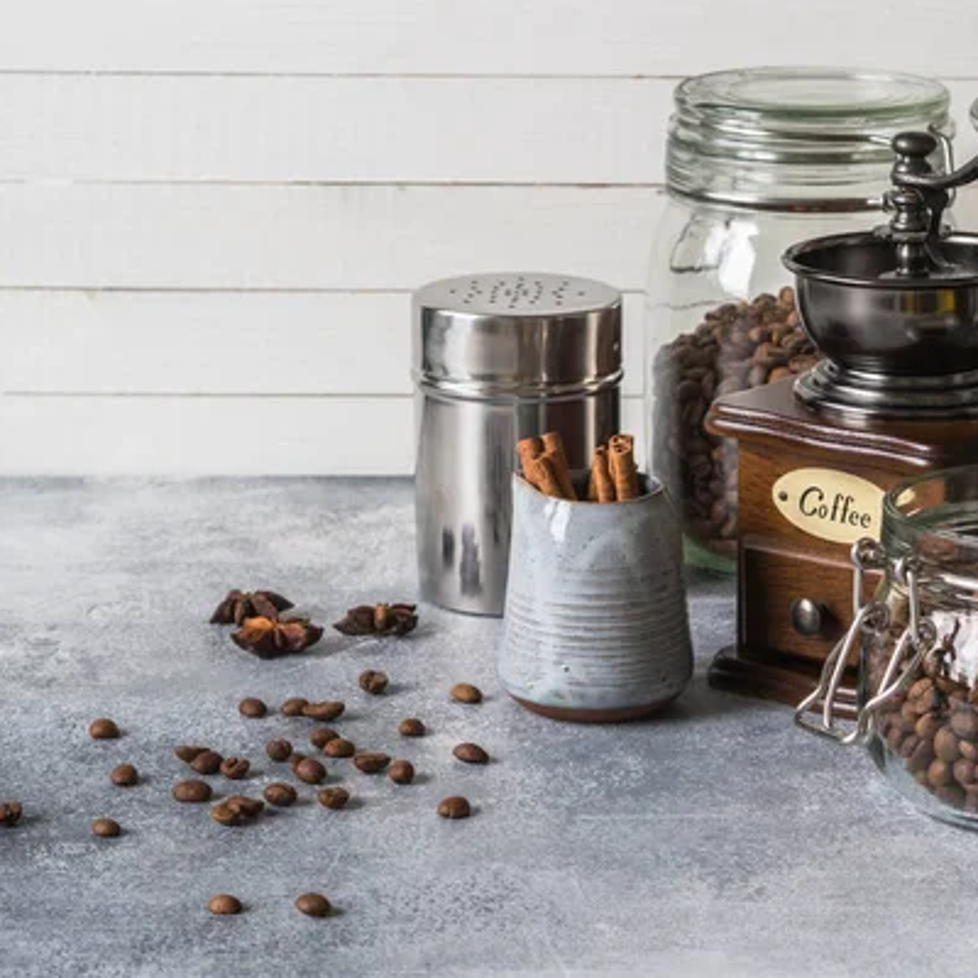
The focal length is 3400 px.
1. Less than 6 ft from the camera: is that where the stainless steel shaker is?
yes
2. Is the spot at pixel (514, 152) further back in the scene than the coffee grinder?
yes
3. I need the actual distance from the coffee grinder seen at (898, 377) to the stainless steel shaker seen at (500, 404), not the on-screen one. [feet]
It's about 0.5 ft.
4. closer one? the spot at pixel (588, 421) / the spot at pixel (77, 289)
The spot at pixel (588, 421) is closest.
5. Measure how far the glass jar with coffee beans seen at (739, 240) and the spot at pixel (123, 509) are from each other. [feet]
Roughly 0.9 ft in a straight line.
